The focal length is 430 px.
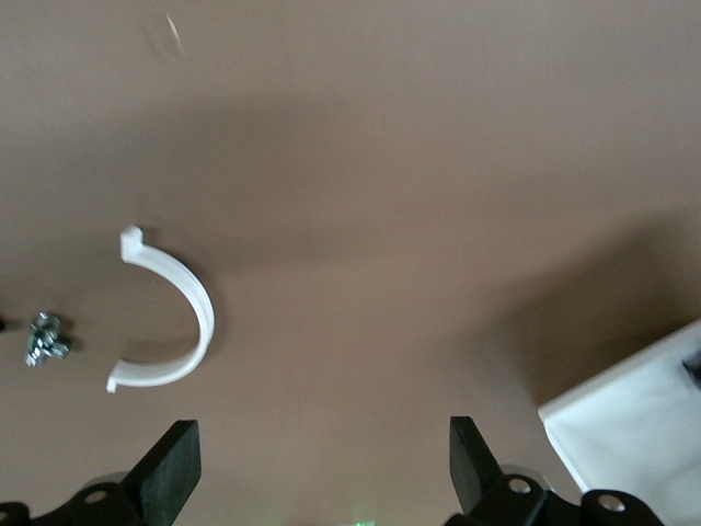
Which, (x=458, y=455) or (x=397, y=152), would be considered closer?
(x=458, y=455)

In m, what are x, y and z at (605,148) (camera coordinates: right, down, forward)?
(0.224, -0.106, 0.375)

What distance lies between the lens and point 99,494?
4.07 inches

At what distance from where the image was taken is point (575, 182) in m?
0.388

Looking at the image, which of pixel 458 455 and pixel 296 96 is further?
pixel 296 96

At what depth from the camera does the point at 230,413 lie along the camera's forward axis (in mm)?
511

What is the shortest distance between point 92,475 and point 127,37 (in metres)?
0.534

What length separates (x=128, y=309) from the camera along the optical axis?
17.29 inches

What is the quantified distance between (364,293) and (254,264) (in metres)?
0.114

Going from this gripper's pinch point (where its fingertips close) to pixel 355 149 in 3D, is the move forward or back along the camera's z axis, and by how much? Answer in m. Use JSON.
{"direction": "forward", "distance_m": 0.206}

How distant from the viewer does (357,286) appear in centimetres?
43.3

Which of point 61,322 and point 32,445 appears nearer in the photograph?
point 61,322

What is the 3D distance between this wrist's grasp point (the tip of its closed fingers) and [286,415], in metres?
0.376

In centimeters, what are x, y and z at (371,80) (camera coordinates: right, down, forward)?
(1.5, -15.2, 34.4)

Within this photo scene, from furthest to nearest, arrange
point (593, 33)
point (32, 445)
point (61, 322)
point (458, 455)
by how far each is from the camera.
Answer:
point (32, 445), point (61, 322), point (593, 33), point (458, 455)

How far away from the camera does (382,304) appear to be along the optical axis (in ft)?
1.456

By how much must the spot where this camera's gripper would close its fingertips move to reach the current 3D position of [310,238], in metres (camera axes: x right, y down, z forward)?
(-0.031, -0.090, 0.243)

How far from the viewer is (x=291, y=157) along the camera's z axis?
14.62 inches

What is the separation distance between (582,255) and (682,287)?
0.408 feet

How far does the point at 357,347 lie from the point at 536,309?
0.196 meters

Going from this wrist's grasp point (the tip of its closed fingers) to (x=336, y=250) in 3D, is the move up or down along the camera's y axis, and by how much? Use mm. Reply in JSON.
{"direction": "up", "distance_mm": 79}

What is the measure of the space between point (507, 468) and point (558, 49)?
0.499m

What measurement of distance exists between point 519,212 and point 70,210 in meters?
0.418

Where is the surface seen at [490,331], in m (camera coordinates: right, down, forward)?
(0.149, 0.070, 0.464)

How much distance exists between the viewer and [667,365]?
1.550 feet

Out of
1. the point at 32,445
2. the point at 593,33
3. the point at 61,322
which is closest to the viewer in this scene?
the point at 593,33

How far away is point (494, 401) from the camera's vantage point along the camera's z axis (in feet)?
1.683
